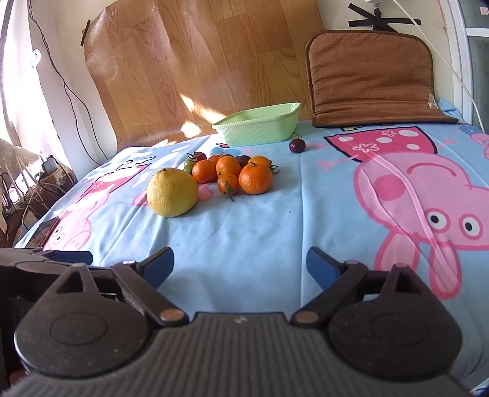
Between the yellow fruit @ [172, 193] and the orange fruit @ [255, 178], which one has the shorter length in reality?
Answer: The orange fruit.
Relative to the pale green basket @ [267, 124], where is the yellow fruit @ [172, 193] along the camera's left/right, up/down and forward/back axes?
Answer: Left by 128 mm; down by 126 mm; back by 139 mm.
With the wrist camera held in place, toward which side should the brown padded cushion @ [365, 76] be moved to centre it horizontally in the image?
Answer: Left.
